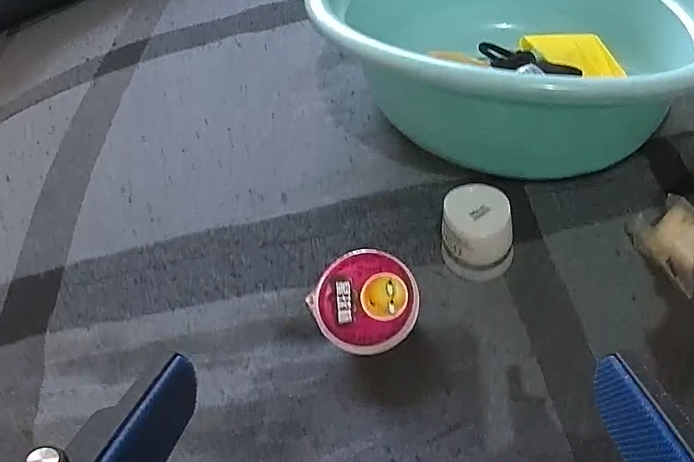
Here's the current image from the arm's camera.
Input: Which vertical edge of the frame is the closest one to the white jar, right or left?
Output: Right.
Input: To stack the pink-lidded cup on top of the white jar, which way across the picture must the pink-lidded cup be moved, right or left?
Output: Right.
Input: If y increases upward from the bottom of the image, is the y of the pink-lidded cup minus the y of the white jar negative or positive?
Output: Negative.
